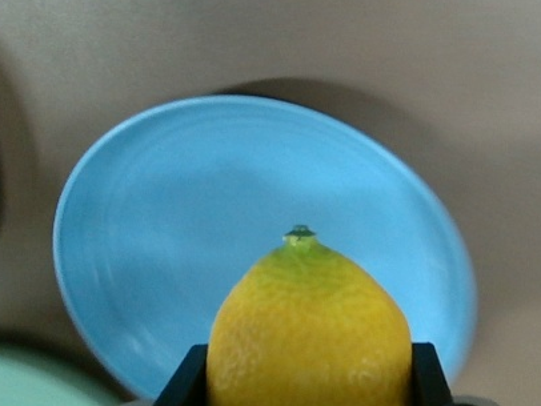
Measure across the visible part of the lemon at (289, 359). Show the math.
Physical span ≈ 5.3 cm
Opposite edges: (208, 359), (411, 359)
Apparent span = 411 - 208 = 203 px
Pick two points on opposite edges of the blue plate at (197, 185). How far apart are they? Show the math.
Physical span ≈ 20.1 cm
Opposite edges: (55, 254), (455, 229)
Apparent span = √((455 - 55)² + (254 - 229)²) = 401 px
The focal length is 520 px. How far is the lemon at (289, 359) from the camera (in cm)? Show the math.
Depth = focal length × physical span / apparent span = 520 × 5.3 / 203 = 13.6 cm
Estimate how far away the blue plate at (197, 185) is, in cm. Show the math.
Depth = focal length × physical span / apparent span = 520 × 20.1 / 401 = 26.1 cm
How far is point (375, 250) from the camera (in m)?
0.25
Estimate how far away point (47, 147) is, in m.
0.26
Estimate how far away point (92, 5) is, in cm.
22.8
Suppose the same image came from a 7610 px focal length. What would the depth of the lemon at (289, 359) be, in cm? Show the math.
Depth = focal length × physical span / apparent span = 7610 × 5.3 / 203 = 198.7 cm
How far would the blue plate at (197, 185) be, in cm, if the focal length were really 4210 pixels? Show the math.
Depth = focal length × physical span / apparent span = 4210 × 20.1 / 401 = 211.0 cm
